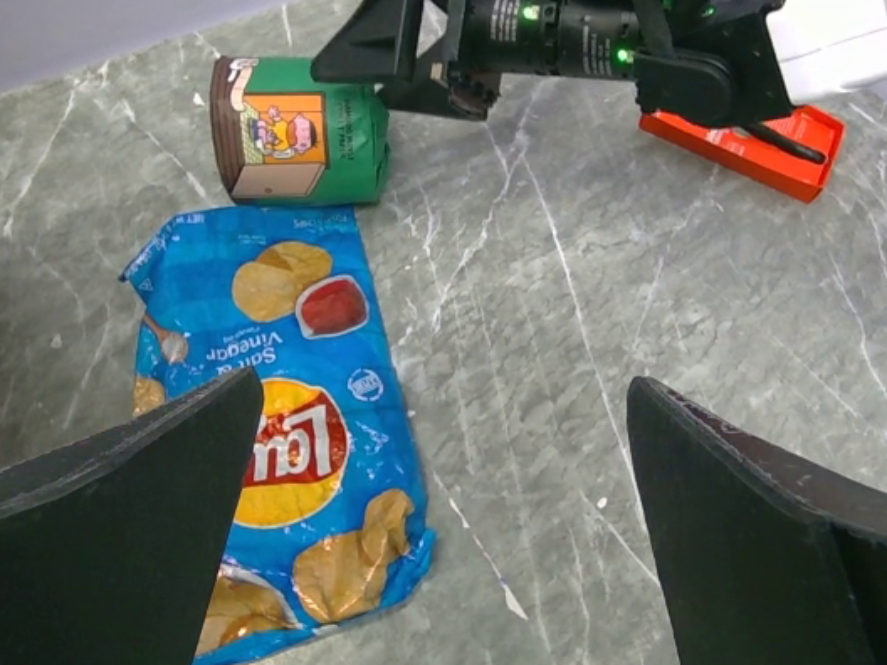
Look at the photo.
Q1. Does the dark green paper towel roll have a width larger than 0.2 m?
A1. no

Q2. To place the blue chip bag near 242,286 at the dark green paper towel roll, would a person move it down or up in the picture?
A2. up

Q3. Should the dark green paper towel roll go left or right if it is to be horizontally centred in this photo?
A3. right

